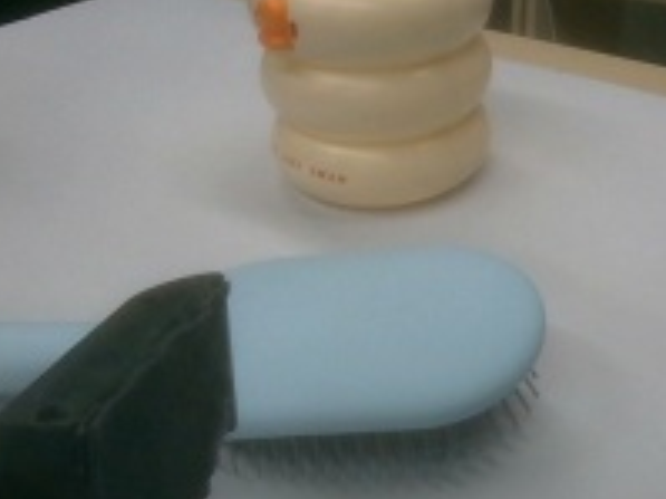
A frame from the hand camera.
What distance separates pixel (x=543, y=125) from the camera, in cm? ~39.3 cm
Distance of pixel (x=369, y=11) from camera < 60 cm? yes
Range to pixel (x=11, y=316), in cm? ~29.5 cm
So which is further, pixel (x=386, y=152) or pixel (x=560, y=8)? pixel (x=560, y=8)
Determine the distance from pixel (x=543, y=125) to pixel (x=560, y=8). (Unit: cm) ~169.9 cm
In terms of distance from the camera, does pixel (x=423, y=373) exceed pixel (x=266, y=460)? no
